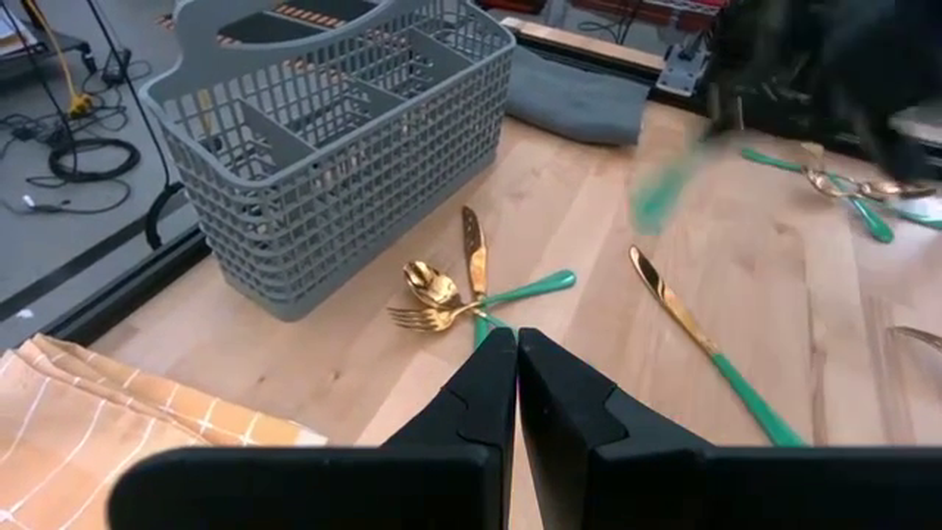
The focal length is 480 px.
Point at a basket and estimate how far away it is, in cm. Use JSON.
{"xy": [377, 125], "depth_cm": 33.5}
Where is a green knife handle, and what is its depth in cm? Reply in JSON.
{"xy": [780, 433], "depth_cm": 33.3}
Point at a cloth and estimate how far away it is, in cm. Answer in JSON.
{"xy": [93, 414], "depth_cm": 27.6}
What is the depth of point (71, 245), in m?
1.56
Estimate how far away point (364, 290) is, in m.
0.40
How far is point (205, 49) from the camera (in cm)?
32.8
